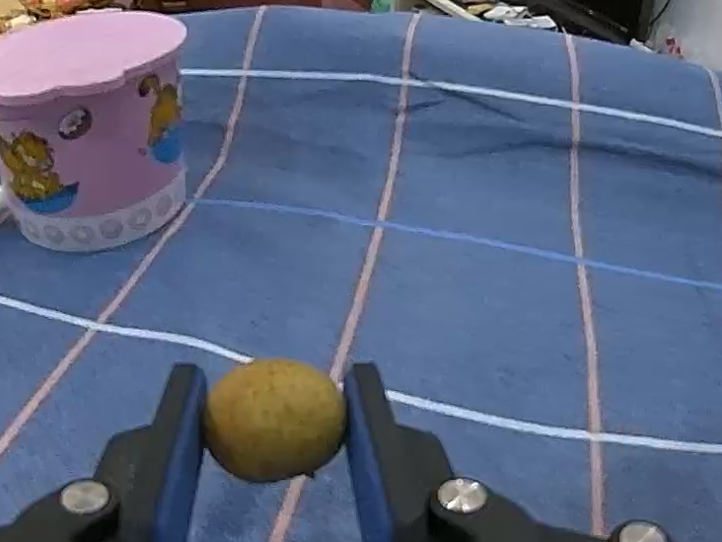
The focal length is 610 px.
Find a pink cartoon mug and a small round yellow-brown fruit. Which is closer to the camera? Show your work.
Pink cartoon mug: pixel (79, 97), depth ≈ 21.0 cm
Small round yellow-brown fruit: pixel (276, 418), depth ≈ 10.0 cm
Compare the depths: 10.0 < 21.0
Closer: small round yellow-brown fruit
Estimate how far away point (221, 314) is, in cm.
21.7
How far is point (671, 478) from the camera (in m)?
0.149
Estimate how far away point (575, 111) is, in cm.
27.2
